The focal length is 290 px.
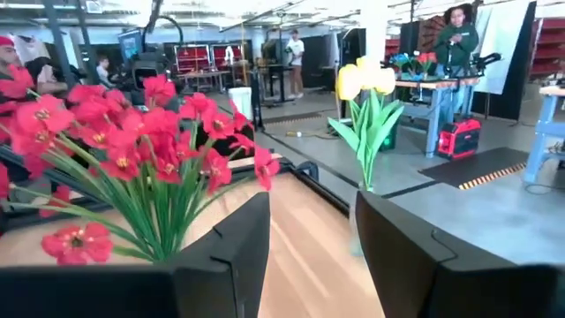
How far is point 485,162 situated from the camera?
123.83 inches

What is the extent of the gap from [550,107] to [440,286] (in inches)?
128.86

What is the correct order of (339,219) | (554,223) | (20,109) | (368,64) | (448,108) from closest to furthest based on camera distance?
(20,109) < (368,64) < (339,219) < (554,223) < (448,108)

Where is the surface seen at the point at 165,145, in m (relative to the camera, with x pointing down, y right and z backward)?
(-0.011, -0.107, -0.262)

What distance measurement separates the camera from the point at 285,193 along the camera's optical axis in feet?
2.511

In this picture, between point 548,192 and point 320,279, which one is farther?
point 548,192

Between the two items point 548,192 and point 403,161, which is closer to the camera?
point 548,192

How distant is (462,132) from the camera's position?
318.7cm

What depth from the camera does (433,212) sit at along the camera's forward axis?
7.353 ft

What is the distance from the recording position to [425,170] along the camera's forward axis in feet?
9.981

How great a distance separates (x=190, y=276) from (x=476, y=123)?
154.87 inches

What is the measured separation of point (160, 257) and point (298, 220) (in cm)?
37.5

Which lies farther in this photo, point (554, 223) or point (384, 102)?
point (554, 223)

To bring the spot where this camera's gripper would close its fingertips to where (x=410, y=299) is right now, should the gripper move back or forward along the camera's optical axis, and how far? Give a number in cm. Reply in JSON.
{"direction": "back", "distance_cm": 4.0}

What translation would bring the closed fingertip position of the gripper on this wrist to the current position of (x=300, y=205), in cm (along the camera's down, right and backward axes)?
(9.9, 3.6, -58.8)

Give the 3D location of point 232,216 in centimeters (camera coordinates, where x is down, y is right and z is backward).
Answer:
(1.7, -1.4, -8.1)

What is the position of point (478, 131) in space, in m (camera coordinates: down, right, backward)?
(-0.302, 2.286, -3.289)

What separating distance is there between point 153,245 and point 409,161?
344.4cm

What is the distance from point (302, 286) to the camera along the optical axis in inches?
17.66

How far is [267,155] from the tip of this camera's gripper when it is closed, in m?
0.154

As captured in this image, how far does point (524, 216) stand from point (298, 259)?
239.7 cm

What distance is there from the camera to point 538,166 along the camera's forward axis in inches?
101.87

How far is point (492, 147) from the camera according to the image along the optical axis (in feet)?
11.679

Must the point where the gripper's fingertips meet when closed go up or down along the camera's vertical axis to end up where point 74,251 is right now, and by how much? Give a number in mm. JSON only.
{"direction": "down", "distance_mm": 38}

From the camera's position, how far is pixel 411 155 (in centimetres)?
351.2

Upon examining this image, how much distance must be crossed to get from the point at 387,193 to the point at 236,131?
8.348 ft

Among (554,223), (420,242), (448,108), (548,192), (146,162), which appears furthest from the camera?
(448,108)
